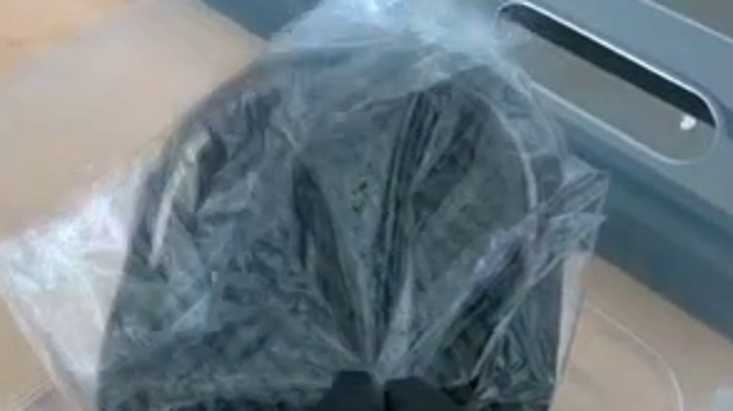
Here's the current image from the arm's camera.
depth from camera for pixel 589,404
20.1 centimeters
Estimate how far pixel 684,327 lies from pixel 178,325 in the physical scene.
15.4 centimeters
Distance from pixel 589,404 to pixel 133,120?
15.7 centimeters
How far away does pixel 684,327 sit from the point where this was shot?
21.6 centimeters
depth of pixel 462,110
11.5 centimeters
